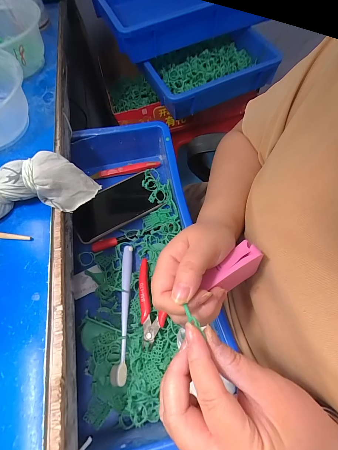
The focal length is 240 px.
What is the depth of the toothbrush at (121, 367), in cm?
33.4
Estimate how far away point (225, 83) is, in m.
0.547
